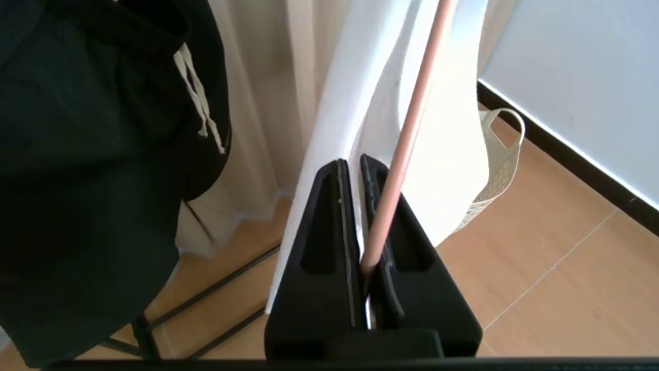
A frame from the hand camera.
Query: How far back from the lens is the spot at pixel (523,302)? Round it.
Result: Approx. 115 centimeters
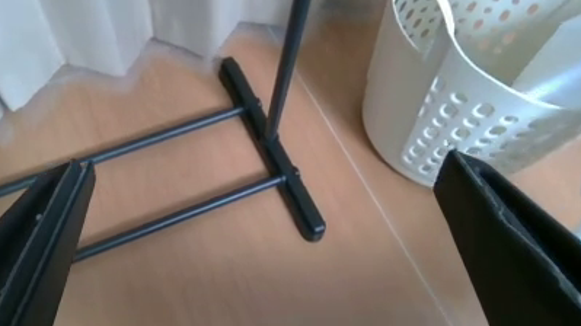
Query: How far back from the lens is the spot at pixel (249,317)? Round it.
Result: Approx. 76 centimeters
